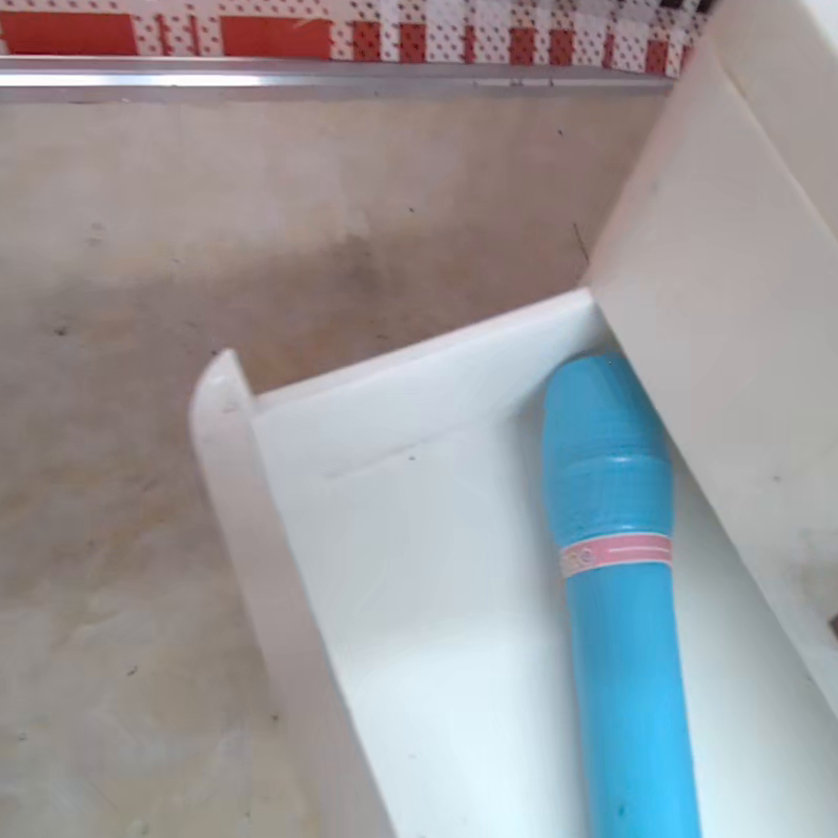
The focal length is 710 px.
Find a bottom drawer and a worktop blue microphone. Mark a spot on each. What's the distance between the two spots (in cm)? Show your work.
Bottom drawer: pixel (463, 771), depth ≈ 22.2 cm
Worktop blue microphone: pixel (604, 433), depth ≈ 22.5 cm
Offset across the image ≈ 10.9 cm
Depth offset = 22.5 − 22.2 = 0.3 cm
Straight-line distance = √(offset across the image² + depth offset²) = √(10.9² + 0.3²) = 10.9 cm
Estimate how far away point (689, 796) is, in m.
0.21
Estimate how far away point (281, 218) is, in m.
0.38
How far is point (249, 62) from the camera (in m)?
0.44
